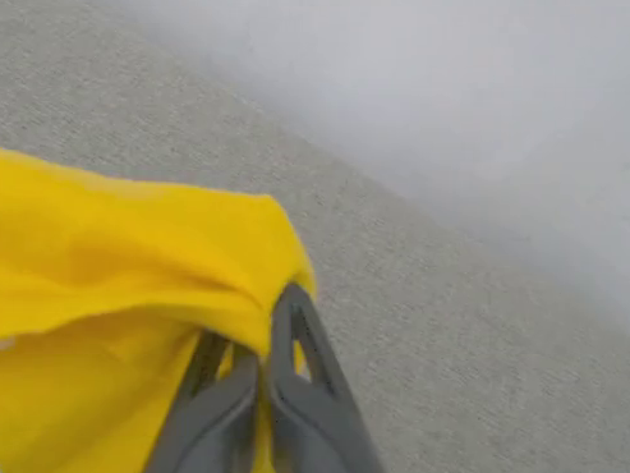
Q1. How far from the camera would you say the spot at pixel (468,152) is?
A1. ~466 millimetres

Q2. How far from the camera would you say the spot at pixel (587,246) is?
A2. ~499 millimetres

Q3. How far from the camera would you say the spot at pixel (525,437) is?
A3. ~339 millimetres

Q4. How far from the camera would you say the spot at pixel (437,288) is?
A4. ~365 millimetres

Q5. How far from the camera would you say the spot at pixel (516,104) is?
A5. ~424 millimetres

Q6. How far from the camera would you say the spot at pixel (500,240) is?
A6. ~522 millimetres

